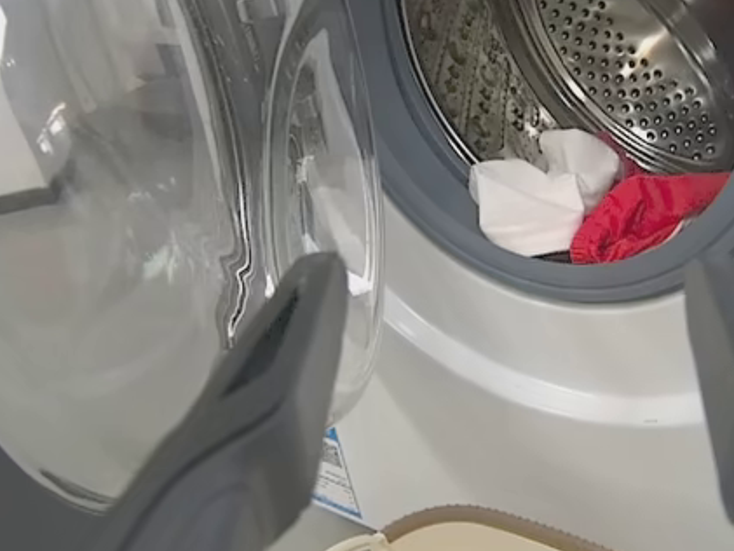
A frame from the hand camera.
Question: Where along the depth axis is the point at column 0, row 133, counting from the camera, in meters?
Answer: 0.264 meters

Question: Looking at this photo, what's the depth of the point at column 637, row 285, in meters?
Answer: 0.481 meters

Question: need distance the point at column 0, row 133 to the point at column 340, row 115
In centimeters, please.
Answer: 17.2 centimeters

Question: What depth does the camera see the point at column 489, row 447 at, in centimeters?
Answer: 60.8 centimeters

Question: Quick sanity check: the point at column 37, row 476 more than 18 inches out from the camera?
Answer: no

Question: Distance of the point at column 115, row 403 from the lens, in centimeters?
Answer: 31.0 centimeters

